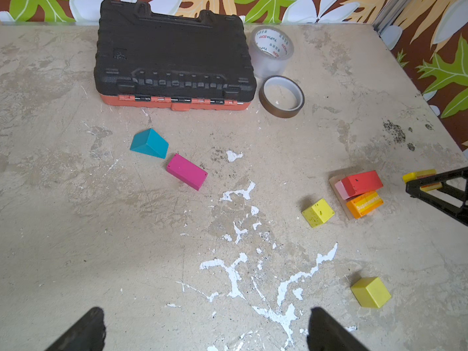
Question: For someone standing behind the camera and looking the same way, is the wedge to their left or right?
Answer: left

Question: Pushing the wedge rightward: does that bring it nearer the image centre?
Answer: yes

